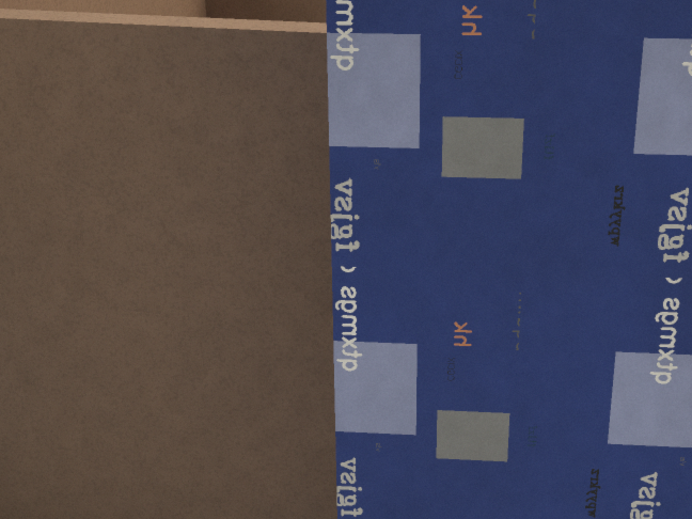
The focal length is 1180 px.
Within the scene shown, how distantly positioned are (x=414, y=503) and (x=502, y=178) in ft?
0.325

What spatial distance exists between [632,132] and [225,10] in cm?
43.3

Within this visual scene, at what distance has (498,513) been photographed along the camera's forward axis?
328mm

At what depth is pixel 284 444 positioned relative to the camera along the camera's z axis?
434 millimetres

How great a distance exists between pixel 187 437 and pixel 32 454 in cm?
6.7

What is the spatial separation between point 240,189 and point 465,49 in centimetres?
13.8

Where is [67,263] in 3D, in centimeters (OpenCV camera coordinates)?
(-9.9, 0.1, 42.4)

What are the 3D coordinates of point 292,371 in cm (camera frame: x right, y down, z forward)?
(-1.9, 4.0, 42.0)

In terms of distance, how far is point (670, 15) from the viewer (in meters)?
0.267

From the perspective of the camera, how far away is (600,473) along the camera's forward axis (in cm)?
31.8

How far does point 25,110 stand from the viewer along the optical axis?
0.402 meters

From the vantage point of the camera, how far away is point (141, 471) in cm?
45.4

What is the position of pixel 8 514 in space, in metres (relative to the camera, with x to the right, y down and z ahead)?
(-0.136, 0.103, 0.479)

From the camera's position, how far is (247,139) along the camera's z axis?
15.26 inches

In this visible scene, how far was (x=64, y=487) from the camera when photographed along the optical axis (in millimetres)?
467

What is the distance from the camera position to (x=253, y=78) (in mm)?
379
